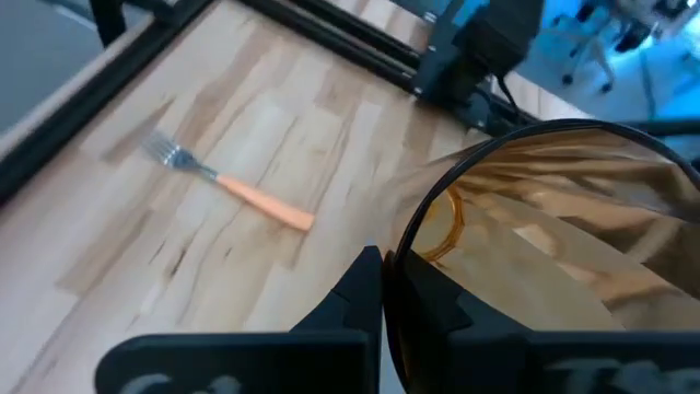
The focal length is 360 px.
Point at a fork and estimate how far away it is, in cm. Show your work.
Position in the image: (224, 183)
Endpoints: (145, 139), (309, 229)
Apparent span = √((309 − 145)² + (229 − 139)²) = 187 px
True span ≈ 19.7 cm
Distance from the camera = focal length × true span ÷ apparent span = 360 × 19.7 ÷ 187 = 37.9 cm
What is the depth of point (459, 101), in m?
0.529
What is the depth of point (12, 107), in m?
1.134
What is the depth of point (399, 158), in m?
0.478
